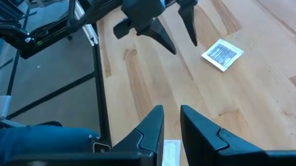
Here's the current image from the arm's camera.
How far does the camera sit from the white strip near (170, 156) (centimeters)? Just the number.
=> 28.7
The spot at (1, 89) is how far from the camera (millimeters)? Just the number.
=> 2263
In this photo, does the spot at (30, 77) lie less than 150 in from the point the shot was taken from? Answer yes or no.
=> Yes.
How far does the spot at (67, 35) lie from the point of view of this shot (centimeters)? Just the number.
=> 59.8
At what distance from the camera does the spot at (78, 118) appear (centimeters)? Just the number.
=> 153.5
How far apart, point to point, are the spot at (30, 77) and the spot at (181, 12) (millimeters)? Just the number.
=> 2327
